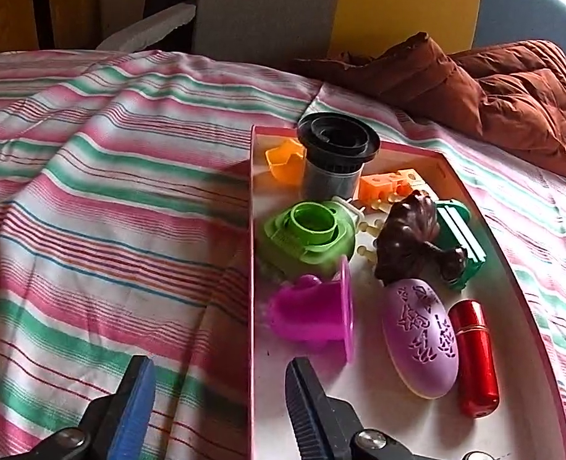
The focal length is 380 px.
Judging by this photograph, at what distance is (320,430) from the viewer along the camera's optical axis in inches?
3.16

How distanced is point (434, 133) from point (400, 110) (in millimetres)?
67

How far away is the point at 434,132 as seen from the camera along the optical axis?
1.432 ft

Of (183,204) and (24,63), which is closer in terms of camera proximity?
(183,204)

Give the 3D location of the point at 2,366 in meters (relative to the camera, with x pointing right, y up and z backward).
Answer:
(-0.149, -0.072, -0.154)

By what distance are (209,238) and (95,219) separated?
3.47 inches

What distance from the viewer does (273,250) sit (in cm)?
21.3

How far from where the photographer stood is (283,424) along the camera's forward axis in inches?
6.66

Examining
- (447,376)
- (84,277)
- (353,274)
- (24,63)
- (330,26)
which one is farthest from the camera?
(330,26)

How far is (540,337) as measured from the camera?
0.652 feet

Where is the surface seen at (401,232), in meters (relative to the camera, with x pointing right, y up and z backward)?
(0.070, -0.001, -0.215)

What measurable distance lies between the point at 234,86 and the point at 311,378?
415 mm

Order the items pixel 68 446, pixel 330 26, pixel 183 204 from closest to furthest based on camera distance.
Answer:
pixel 68 446 < pixel 183 204 < pixel 330 26

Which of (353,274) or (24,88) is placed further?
(24,88)

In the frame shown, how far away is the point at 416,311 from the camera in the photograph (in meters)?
0.200

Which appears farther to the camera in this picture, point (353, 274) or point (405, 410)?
point (353, 274)

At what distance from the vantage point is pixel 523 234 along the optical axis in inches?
13.33

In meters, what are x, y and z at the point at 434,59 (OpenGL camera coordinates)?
(0.199, 0.217, -0.423)

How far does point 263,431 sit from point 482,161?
1.378ft

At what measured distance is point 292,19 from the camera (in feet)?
2.970

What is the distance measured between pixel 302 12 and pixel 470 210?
2.692 feet

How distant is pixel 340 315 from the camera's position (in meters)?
0.174

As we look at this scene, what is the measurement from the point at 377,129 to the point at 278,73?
16.7 cm
